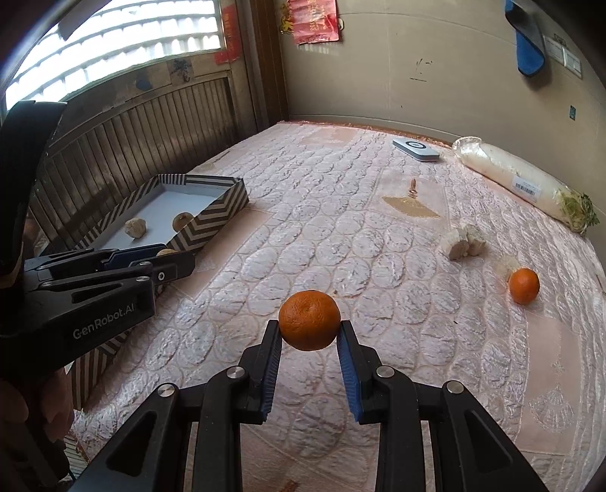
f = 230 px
Query: How far is the orange near [310, 316] from me, looking through this camera? Round it.
Result: 11 centimeters.
Query: will need to grip the orange near [310, 316], how wide is it
Round it.
Result: 3 centimeters.
